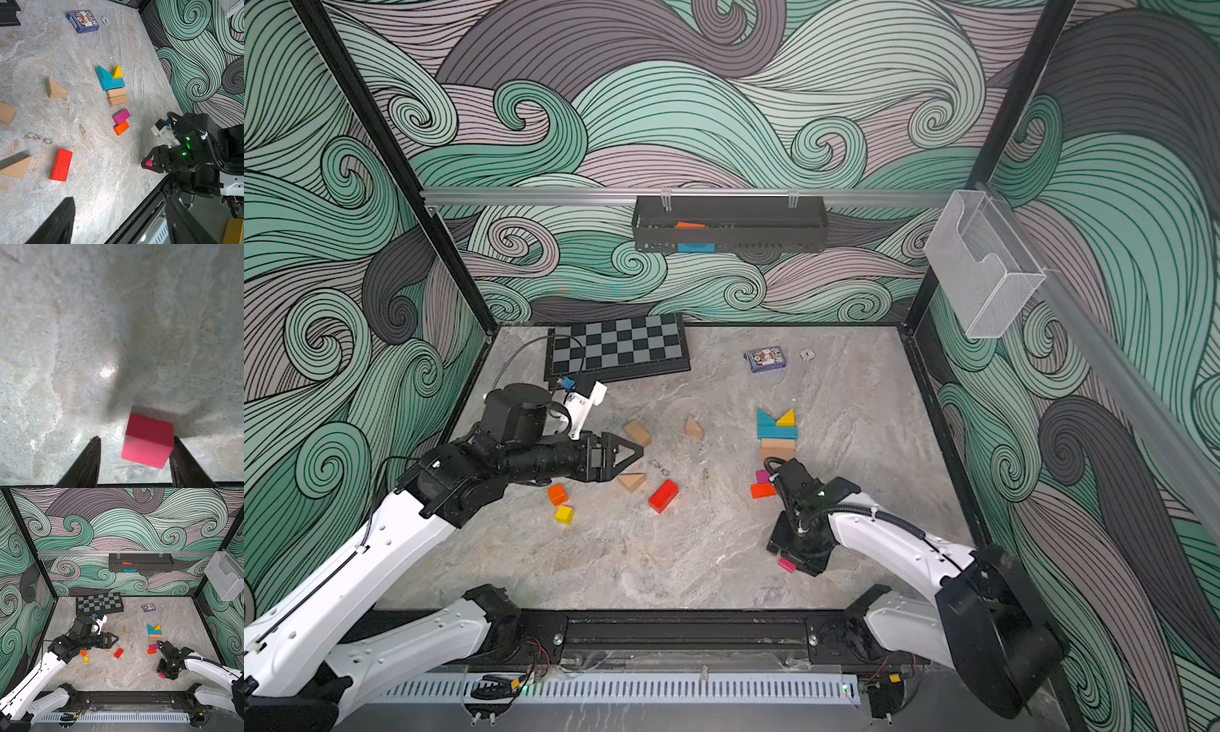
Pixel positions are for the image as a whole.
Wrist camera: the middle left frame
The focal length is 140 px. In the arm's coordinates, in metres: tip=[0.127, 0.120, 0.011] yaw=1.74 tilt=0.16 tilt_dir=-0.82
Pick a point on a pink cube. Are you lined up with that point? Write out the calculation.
Pink cube: at (147, 443)
Spot straight below the gripper: (135, 443)
Gap right in the image ≈ 0.009 m
Gap up in the image ≈ 0.009 m
Image right, in the arm's axes = (cos(yaw), sin(yaw)) = (cos(1.74), sin(1.74)) = (-0.168, 0.986)
Image up, in the arm's axes = (-sin(yaw), cos(yaw)) = (-0.986, -0.168)
Move = gap right · image right + gap up · image up = 0.009 · (-0.168, 0.986) + 0.009 · (-0.986, -0.168) = (-0.010, 0.007) m
New position = tip + move = (0.127, 0.120) + (-0.010, 0.007) = (0.117, 0.127) m
Length of the move = √((-0.010)² + 0.007²) = 0.012 m
Lined up (within 0.02 m)? 0.012 < 0.02, so yes
